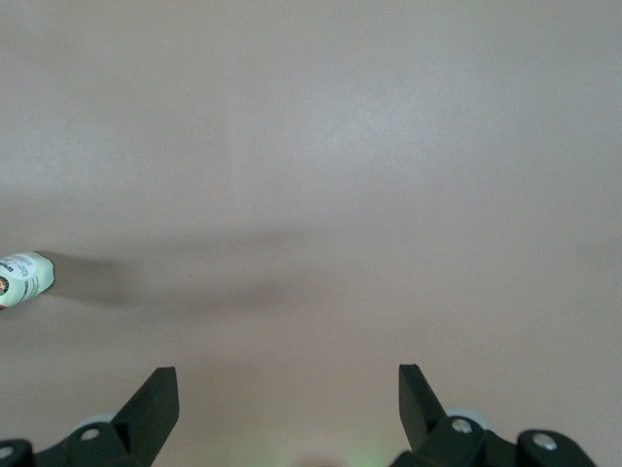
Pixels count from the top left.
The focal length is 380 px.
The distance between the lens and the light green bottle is 561 mm.
